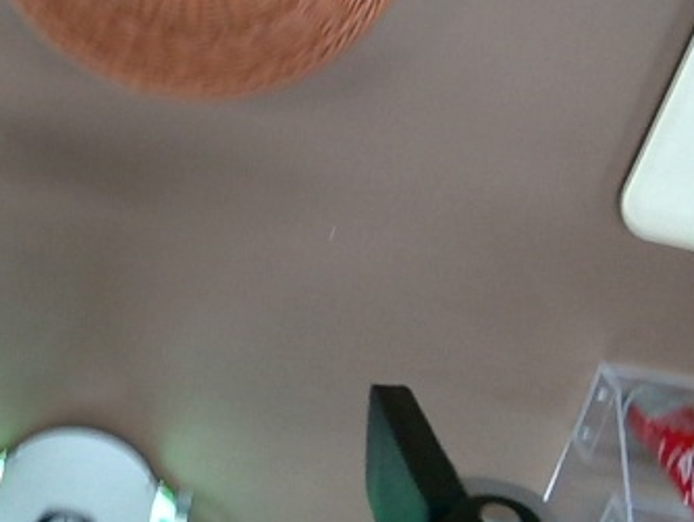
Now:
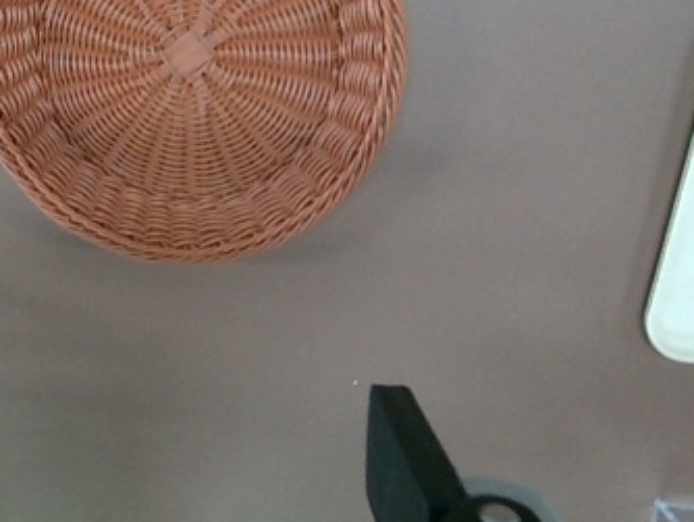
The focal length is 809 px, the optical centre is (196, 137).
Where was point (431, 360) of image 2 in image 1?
[409, 218]
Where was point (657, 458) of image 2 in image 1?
[609, 326]
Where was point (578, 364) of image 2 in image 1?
[550, 233]
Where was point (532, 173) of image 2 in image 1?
[537, 40]
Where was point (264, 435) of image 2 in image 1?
[238, 277]
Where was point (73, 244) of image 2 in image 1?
[63, 72]
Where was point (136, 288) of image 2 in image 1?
[123, 122]
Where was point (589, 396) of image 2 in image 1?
[555, 264]
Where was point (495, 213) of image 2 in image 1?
[494, 77]
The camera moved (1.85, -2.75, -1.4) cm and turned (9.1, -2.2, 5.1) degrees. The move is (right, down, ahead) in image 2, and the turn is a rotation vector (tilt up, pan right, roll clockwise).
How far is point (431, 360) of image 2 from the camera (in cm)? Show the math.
Same point in image 1: (409, 218)
Lens distortion: small
Without the rotation = (409, 218) rotated by (-9.1, 2.2, -5.1) degrees = (461, 331)
Disparity in x = 461 − 431 = 30 px
Pixels from centre = 461 − 196 = 265 px
Depth = (focal length × move right − pixels from centre × move ahead) / disparity = (809 × 1.85 − 265 × (-1.4)) / 30 = (1496.65 − (-371)) / 30 = 1867.65 / 30 = 62.3 cm
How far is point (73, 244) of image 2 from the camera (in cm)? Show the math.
Same point in image 1: (63, 72)
Lens distortion: small
Without the rotation = (63, 72) rotated by (-9.1, 2.2, -5.1) degrees = (95, 211)
Disparity in y = 211 − 244 = -33 px
Pixels from centre = 211 − 137 = 74 px
Depth = (focal length × move down − pixels from centre × move ahead) / disparity = (809 × (-2.75) − 74 × (-1.4)) / (-33) = (-2224.75 − (-103.6)) / (-33) = -2121.15 / (-33) = 64.3 cm
